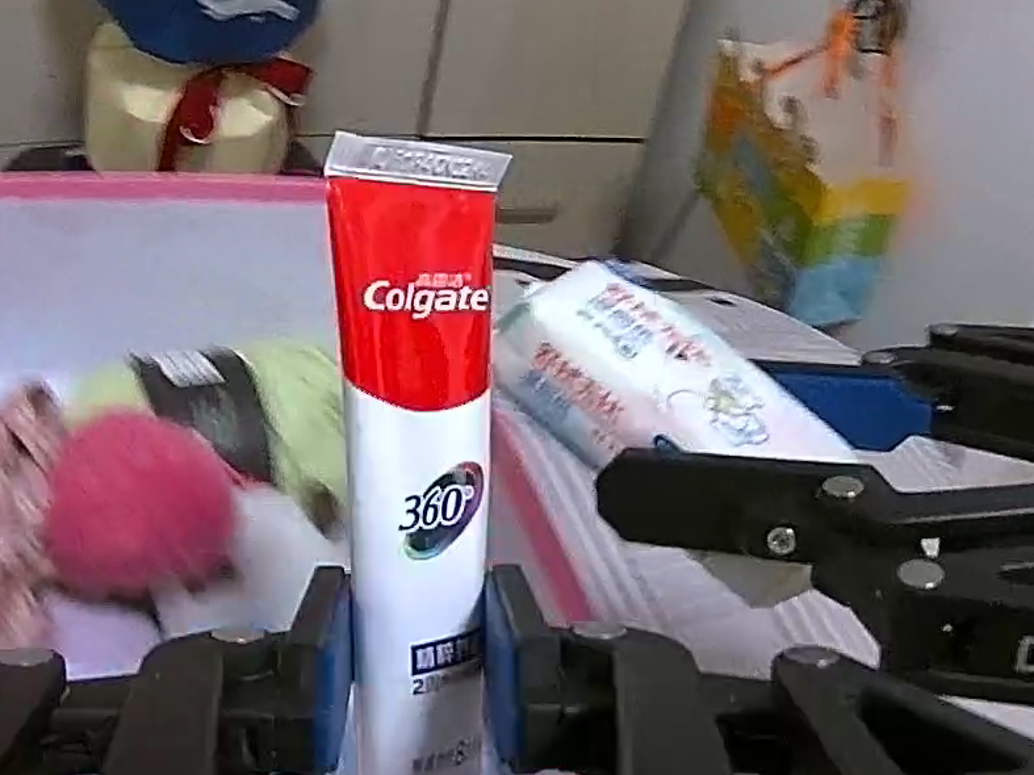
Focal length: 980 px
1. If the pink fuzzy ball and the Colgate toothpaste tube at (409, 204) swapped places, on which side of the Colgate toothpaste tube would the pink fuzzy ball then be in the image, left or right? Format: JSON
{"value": "right"}
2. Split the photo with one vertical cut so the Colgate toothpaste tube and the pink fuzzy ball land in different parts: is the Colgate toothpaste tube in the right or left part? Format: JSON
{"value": "right"}
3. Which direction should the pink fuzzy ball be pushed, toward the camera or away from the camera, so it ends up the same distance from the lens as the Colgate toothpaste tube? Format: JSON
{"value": "toward the camera"}
